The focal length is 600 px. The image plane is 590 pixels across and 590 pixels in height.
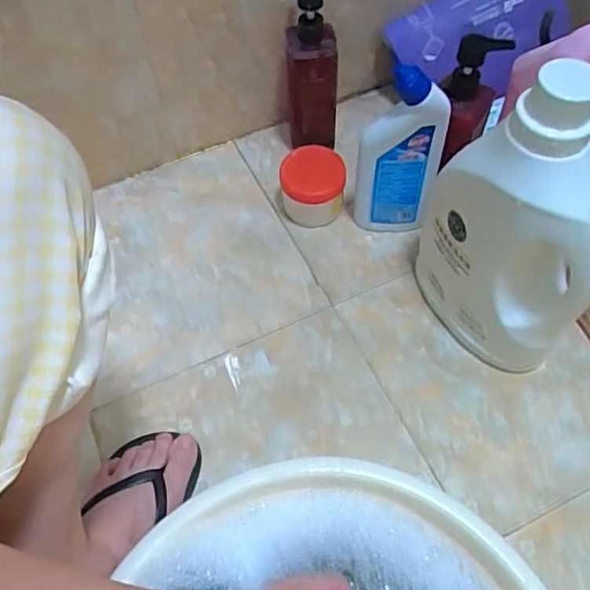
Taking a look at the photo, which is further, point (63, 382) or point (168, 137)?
point (168, 137)

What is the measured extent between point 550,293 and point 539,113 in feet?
0.543

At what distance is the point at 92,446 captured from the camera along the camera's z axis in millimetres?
661

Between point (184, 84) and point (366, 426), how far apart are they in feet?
1.559

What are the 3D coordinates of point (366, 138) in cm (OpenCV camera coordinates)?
(7.6, -16.6, 63.6)

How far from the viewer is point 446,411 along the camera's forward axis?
632mm

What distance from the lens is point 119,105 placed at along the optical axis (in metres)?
0.726

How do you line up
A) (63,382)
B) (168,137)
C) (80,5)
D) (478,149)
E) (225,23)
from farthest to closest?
(168,137)
(225,23)
(80,5)
(478,149)
(63,382)

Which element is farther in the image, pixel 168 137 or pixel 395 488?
pixel 168 137

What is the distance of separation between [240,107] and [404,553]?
1.958ft

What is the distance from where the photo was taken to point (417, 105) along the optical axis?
23.40 inches

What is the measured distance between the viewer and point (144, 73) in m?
0.719

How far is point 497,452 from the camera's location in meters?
0.606

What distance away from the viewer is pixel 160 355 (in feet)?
2.233

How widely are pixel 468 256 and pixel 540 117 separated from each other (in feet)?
0.530

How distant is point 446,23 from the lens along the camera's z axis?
0.783 m

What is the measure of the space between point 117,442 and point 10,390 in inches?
14.07

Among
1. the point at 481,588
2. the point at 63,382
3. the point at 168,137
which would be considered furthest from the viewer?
the point at 168,137

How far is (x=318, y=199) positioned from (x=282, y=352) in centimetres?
18.6

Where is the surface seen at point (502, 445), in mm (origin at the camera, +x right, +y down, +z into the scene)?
(210, 152, 609)

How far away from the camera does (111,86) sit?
2.298ft

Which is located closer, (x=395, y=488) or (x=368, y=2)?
(x=395, y=488)

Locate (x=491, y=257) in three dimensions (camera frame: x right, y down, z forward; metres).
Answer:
(0.180, -0.034, 0.550)
